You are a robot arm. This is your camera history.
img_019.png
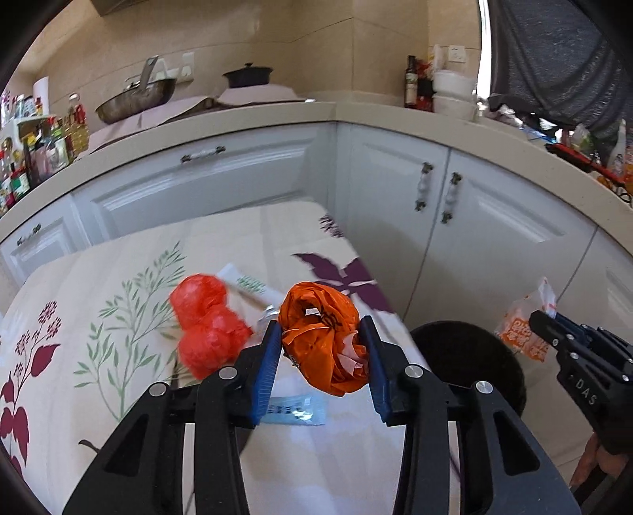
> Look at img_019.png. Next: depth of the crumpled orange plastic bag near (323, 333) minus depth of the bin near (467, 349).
Roughly -315 millimetres
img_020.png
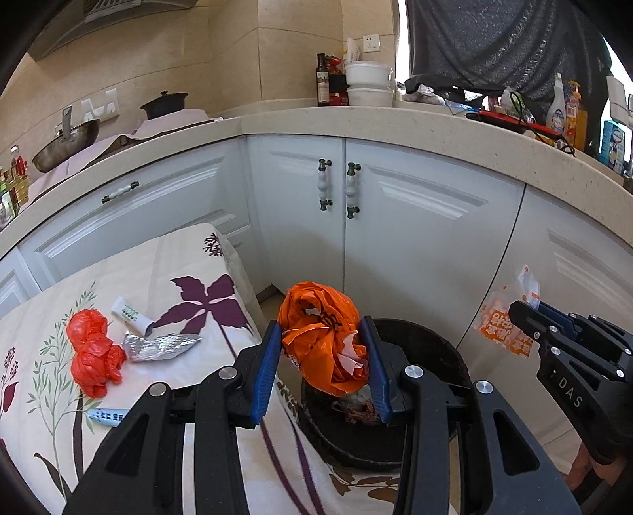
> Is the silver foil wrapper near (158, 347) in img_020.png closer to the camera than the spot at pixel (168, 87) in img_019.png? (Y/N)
Y
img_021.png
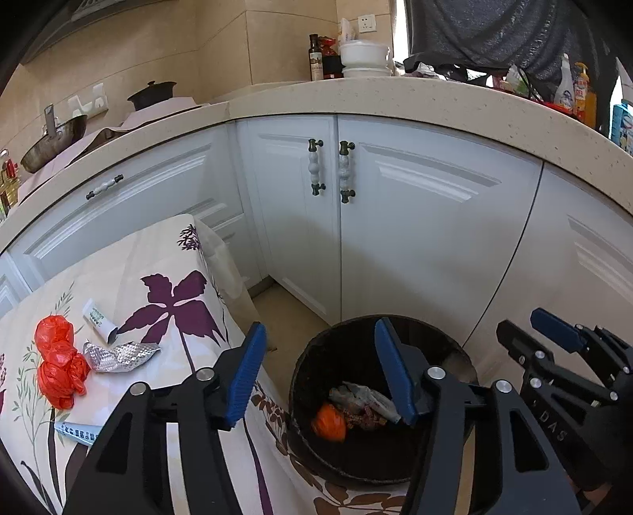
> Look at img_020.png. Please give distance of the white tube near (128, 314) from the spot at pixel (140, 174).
Roughly 487 millimetres
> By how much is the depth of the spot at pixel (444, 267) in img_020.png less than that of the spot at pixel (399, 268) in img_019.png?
279 millimetres
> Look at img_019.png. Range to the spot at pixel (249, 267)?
Roughly 281 millimetres
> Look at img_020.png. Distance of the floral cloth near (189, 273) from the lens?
Roughly 287 millimetres
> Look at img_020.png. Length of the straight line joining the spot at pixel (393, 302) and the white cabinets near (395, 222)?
Roughly 197 millimetres
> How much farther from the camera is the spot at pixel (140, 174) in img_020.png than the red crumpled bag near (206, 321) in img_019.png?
320 millimetres
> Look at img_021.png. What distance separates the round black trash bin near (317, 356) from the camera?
Roughly 360 millimetres
